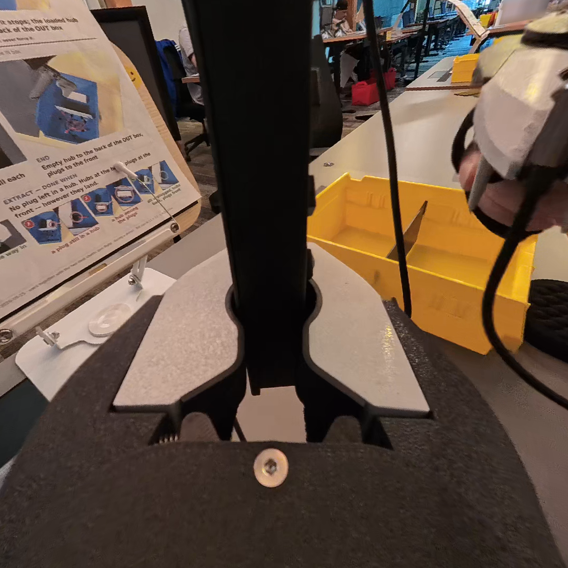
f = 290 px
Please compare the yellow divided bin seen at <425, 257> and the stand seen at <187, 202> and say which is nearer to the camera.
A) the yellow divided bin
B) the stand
B
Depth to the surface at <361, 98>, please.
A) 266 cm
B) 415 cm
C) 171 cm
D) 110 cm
B
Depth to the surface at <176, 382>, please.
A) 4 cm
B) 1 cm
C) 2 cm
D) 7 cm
D
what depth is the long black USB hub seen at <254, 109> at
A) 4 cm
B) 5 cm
B
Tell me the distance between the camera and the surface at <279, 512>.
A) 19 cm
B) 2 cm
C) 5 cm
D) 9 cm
C
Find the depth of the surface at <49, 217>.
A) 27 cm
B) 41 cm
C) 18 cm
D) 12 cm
A
